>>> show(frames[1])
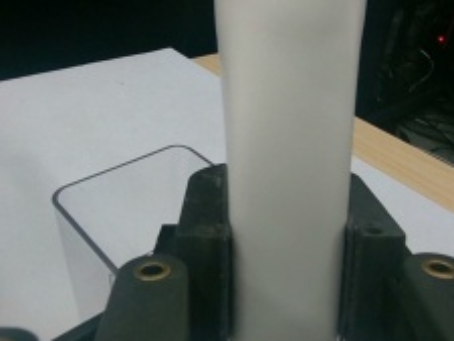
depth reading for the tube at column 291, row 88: 7 centimetres
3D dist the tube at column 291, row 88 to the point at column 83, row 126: 37 centimetres
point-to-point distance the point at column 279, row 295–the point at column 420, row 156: 41 centimetres
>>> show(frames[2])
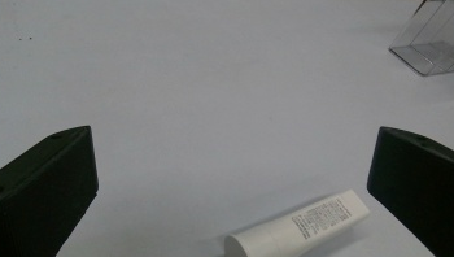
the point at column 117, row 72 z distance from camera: 24 centimetres
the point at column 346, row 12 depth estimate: 44 centimetres
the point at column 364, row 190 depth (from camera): 21 centimetres
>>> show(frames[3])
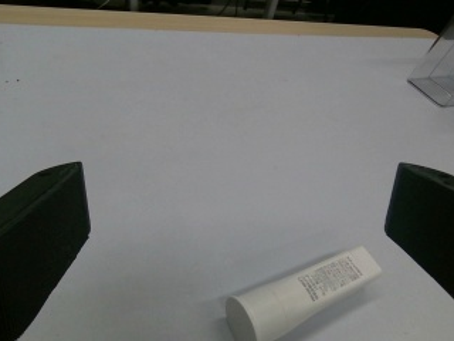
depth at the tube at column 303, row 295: 15 centimetres
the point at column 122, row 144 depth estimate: 23 centimetres
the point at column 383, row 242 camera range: 22 centimetres
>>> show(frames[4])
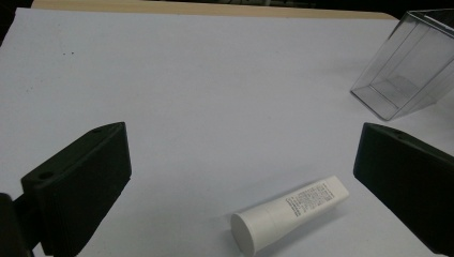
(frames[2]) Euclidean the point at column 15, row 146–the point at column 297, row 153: 20 centimetres
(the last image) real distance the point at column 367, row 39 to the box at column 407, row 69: 24 centimetres
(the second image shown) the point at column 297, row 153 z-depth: 22 centimetres
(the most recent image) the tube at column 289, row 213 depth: 15 centimetres
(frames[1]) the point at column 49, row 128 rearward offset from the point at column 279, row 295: 32 centimetres
